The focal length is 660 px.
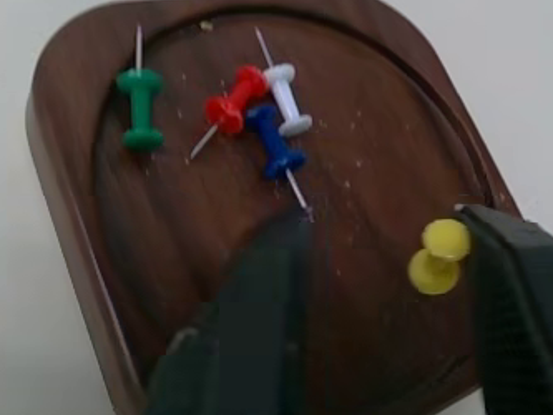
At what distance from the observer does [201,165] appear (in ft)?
0.42

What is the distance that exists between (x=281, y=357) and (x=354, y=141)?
86 millimetres

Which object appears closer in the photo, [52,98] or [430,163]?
[52,98]

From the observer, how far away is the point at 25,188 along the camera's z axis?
0.12 meters

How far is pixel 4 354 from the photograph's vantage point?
0.359 ft

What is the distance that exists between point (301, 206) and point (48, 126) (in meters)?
0.05

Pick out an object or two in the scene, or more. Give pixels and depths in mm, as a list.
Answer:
- tray (108, 236): 114 mm

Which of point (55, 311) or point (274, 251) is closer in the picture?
point (274, 251)

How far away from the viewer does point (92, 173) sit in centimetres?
11.6

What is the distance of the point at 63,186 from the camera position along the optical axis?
11.3 cm

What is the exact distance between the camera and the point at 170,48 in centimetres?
13.3

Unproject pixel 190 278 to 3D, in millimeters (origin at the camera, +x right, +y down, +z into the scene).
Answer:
(-15, 12, 118)

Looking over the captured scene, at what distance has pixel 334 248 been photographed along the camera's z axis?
13.3cm

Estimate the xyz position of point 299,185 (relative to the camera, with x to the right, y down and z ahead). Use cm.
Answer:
(0.5, -0.5, 13.5)

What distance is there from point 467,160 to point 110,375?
0.10 meters

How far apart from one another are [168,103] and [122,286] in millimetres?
38

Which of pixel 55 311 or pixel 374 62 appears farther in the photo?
pixel 374 62

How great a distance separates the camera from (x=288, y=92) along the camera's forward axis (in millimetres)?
137
